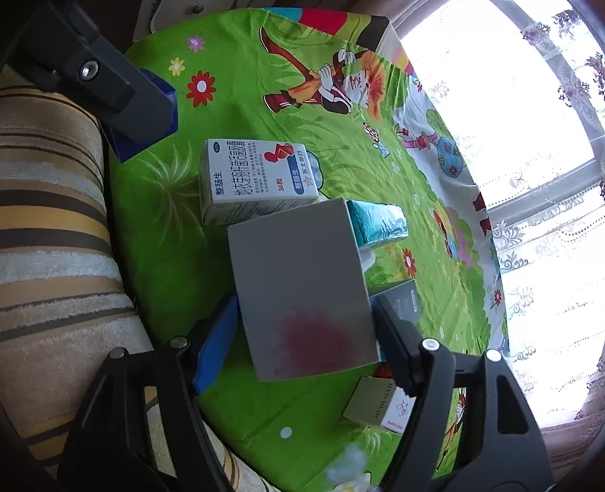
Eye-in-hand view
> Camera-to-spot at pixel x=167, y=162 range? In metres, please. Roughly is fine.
0.13
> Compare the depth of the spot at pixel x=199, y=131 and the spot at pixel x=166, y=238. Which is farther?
spot at pixel x=199, y=131
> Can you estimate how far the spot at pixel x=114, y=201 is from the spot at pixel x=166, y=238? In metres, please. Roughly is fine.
0.04
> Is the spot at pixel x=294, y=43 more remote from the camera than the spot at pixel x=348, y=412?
yes
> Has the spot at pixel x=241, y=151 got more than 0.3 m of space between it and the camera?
no
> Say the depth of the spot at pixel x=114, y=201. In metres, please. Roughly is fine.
0.11
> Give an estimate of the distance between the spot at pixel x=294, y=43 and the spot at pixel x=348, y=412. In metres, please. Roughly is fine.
0.40
